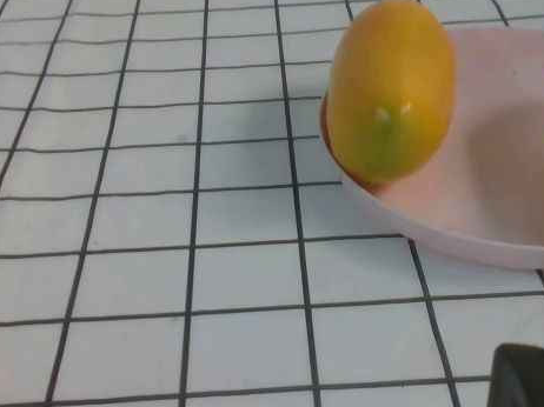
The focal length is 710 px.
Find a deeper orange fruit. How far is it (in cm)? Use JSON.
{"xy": [391, 91], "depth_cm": 28.7}
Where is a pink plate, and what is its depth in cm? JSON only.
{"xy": [485, 202], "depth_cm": 32.0}
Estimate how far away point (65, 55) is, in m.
0.46
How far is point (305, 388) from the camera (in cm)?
25.7
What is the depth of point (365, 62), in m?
0.30
